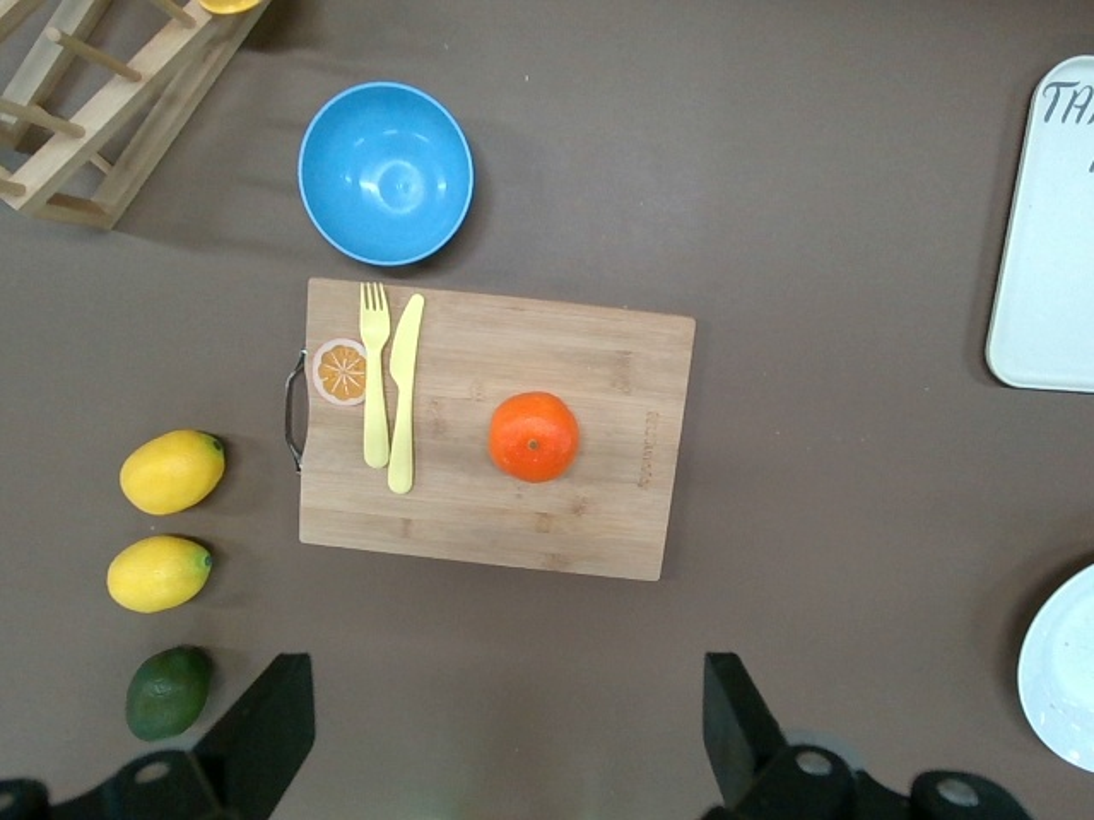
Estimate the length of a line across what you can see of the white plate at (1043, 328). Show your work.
True size ~ 24.7 cm
Edges: (1040, 84), (1040, 388)
Apparent size = 388 - 84 = 304 px
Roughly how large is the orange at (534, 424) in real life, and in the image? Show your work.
True size ~ 7.3 cm
Edges: (534, 392), (534, 482)
Apparent size = 482 - 392 = 90 px
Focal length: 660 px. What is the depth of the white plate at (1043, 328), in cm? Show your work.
Depth = focal length * true size / apparent size = 660 * 24.7 / 304 = 53.6 cm
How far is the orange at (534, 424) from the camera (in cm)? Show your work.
Depth = focal length * true size / apparent size = 660 * 7.3 / 90 = 53.5 cm
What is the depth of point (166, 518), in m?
0.608
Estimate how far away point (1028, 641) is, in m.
0.591
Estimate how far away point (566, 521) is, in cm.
59.0
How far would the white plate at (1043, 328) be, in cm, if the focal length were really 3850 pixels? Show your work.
Depth = focal length * true size / apparent size = 3850 * 24.7 / 304 = 312.8 cm
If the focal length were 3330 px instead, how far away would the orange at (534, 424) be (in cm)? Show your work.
Depth = focal length * true size / apparent size = 3330 * 7.3 / 90 = 270.1 cm
